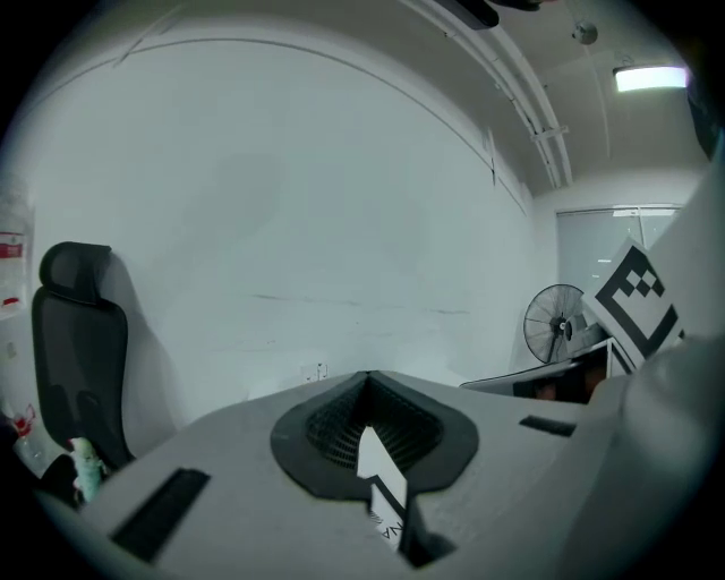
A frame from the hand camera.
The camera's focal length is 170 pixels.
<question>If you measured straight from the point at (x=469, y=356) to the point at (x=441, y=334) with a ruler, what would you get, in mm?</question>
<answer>390</answer>
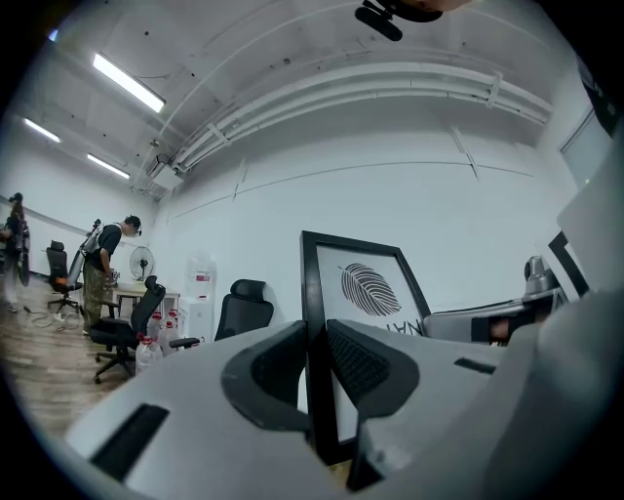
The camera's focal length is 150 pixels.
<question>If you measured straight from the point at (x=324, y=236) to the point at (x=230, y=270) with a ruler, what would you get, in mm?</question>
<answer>1584</answer>
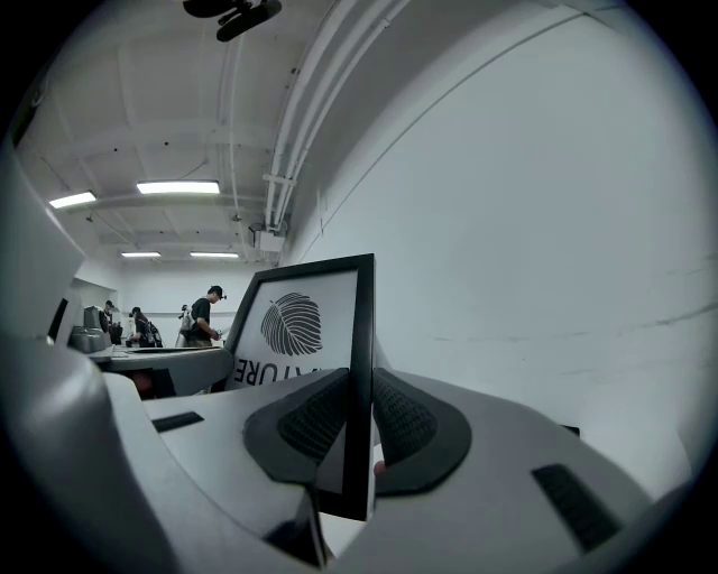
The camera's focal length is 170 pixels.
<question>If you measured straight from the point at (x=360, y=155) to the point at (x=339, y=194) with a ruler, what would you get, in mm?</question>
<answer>420</answer>
